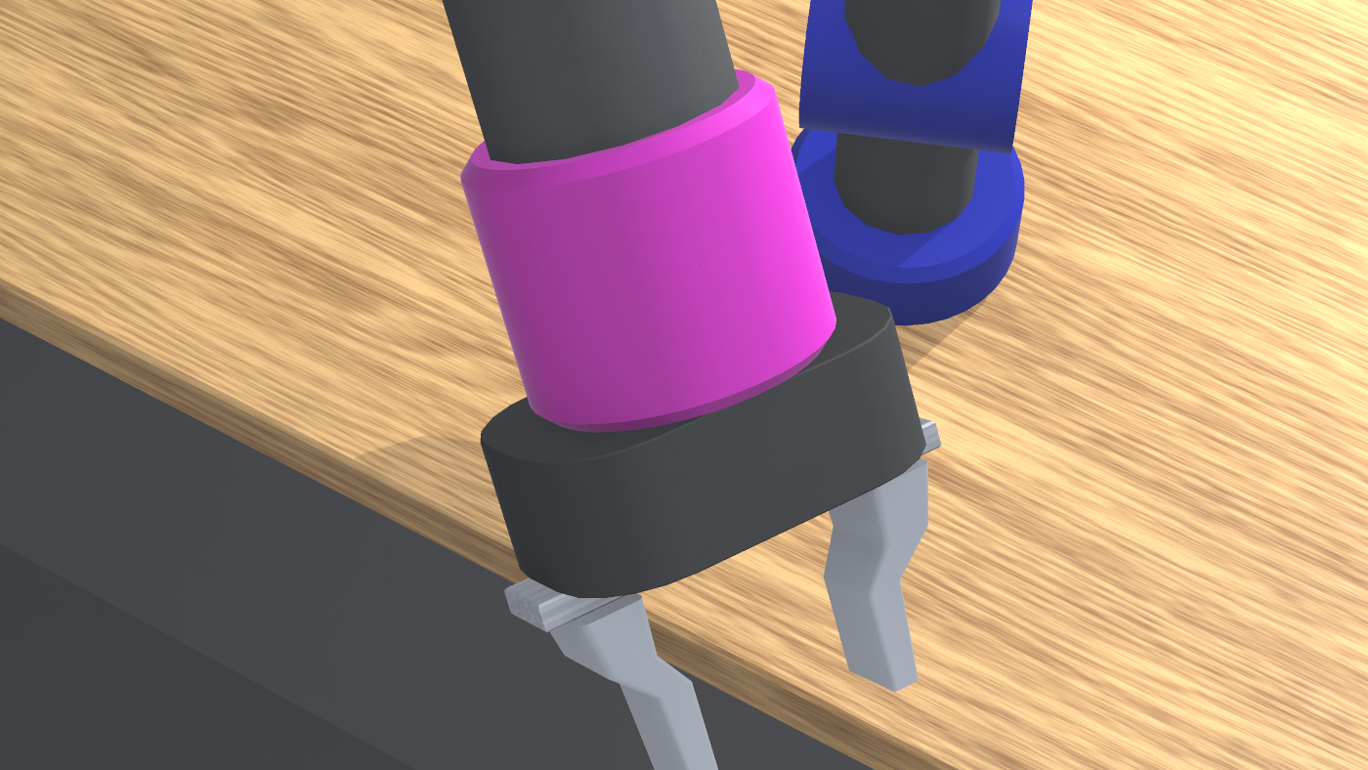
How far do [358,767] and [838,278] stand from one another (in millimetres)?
1020

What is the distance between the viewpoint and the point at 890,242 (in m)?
1.002

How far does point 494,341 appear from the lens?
1023 millimetres

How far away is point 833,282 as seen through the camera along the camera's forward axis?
3.322ft

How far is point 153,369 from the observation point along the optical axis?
1.025 metres

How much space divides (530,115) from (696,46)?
1.31 inches

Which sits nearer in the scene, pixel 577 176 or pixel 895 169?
pixel 577 176

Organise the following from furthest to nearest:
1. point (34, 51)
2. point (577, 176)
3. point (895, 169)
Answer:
point (34, 51), point (895, 169), point (577, 176)

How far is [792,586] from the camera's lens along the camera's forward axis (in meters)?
0.970

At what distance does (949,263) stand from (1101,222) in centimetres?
8.1

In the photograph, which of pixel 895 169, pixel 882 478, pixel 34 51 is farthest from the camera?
pixel 34 51

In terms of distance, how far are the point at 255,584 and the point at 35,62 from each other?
3.165 ft

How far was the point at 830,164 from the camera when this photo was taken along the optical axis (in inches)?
40.16

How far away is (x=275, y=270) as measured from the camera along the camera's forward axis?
1.040 meters

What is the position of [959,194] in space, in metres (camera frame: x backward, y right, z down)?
(-0.995, 0.096, -0.066)

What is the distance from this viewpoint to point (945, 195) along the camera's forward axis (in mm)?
990

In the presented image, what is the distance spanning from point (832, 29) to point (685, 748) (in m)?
0.404

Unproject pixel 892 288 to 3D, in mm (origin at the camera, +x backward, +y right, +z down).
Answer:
(-1001, 73, -34)

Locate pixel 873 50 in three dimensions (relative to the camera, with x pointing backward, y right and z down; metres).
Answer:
(-0.914, 0.060, -0.107)

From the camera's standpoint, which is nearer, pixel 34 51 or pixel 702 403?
pixel 702 403

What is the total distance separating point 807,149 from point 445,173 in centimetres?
13.9

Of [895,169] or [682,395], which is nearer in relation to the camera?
[682,395]

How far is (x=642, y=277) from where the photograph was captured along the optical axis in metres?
0.527
